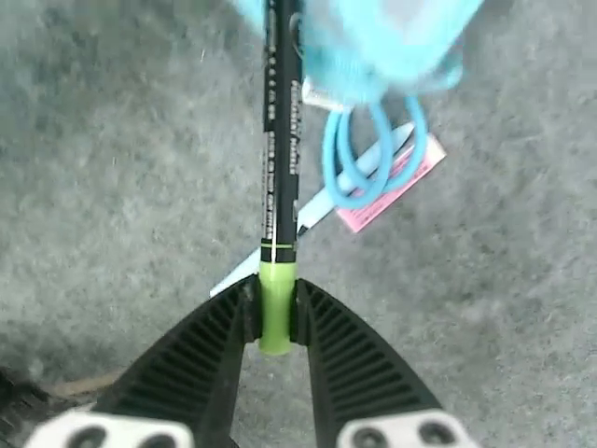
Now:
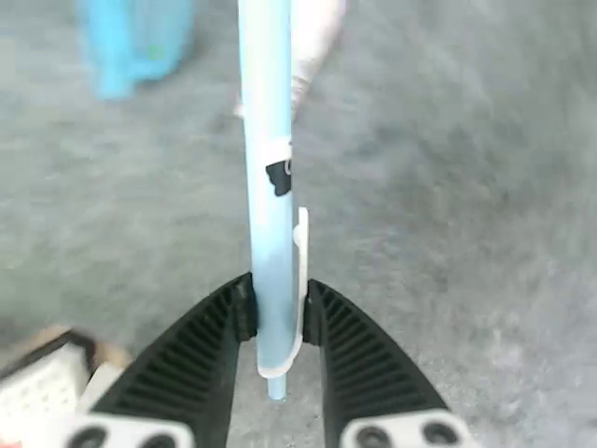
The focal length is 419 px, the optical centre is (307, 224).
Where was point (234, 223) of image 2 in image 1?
hidden
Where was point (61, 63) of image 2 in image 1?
hidden
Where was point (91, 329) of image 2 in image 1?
hidden
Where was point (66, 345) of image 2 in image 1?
hidden
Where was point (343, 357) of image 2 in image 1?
on the gripper
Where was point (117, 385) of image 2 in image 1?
on the gripper
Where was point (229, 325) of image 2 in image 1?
on the gripper
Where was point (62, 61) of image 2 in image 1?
hidden
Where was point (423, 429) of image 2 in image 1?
on the gripper
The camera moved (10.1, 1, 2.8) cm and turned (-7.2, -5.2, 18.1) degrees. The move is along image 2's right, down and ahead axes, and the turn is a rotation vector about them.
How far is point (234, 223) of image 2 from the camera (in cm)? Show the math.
In image 1: hidden, so can't triangulate
Depth ≈ 22.1 cm
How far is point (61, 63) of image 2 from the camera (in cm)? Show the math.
In image 1: hidden, so can't triangulate
Depth ≈ 19.4 cm
